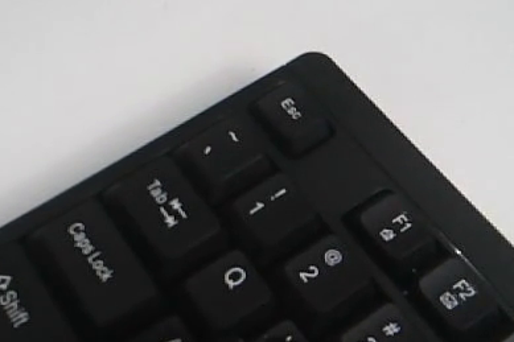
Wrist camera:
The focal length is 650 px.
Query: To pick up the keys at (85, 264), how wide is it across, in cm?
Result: 1.4 cm
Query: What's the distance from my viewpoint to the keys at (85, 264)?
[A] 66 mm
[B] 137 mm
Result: B
